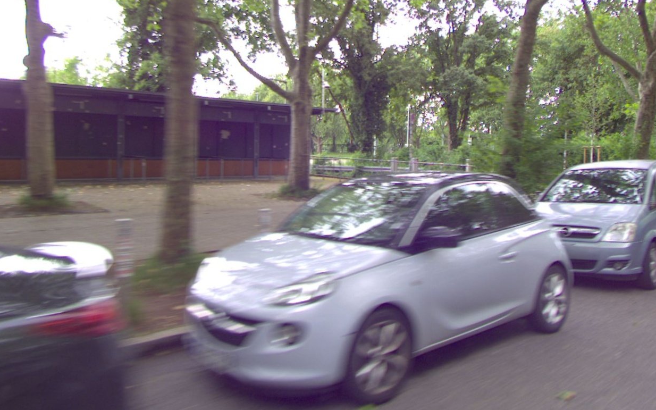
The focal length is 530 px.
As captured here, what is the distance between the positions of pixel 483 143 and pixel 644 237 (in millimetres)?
4530

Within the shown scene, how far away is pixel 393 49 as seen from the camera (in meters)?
35.3

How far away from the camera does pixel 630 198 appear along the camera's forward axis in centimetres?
796

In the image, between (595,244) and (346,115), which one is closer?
(595,244)

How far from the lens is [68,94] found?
18.9 m

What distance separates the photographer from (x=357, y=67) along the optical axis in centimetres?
3677

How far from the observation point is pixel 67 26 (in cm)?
1088

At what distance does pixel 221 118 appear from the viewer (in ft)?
71.5

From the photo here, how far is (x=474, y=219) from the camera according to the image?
15.9ft

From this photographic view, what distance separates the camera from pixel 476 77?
33597mm

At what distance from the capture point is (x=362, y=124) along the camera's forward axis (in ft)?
124

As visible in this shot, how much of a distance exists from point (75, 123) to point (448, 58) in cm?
2633

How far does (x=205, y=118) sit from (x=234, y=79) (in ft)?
33.0

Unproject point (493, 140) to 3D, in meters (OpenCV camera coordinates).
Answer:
(3.34, -1.26, 10.70)

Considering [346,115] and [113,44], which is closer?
[113,44]

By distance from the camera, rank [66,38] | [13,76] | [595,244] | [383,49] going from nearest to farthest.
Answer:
[595,244], [66,38], [383,49], [13,76]

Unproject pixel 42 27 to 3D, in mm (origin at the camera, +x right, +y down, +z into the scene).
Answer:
(-6064, -3606, 10780)

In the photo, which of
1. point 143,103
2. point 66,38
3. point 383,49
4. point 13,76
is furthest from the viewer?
point 13,76

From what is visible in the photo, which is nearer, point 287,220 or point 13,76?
point 287,220

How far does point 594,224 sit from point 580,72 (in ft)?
156

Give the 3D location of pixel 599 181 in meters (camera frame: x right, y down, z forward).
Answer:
(4.26, -0.37, 8.42)

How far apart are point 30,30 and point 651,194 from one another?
38.2 feet

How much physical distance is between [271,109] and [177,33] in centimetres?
1920
